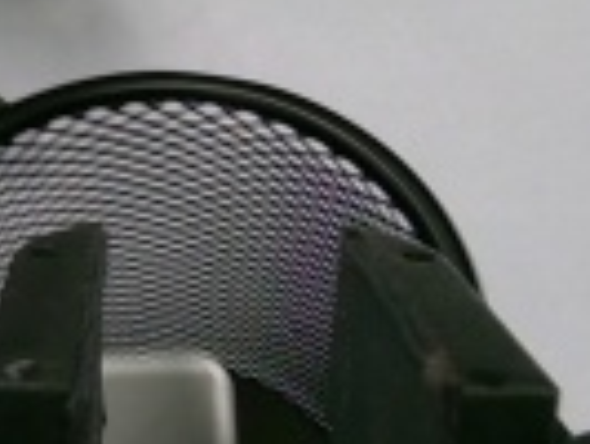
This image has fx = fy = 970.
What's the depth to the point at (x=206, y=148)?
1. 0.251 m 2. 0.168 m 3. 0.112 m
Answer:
2
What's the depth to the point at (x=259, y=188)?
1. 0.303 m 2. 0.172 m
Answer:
2
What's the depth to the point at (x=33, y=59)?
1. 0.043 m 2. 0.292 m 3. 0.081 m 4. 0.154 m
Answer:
2
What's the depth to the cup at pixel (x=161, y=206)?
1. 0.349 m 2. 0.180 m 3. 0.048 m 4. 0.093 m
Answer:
2
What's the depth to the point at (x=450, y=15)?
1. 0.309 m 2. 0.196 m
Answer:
1
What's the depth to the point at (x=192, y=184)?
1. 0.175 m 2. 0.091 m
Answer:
1
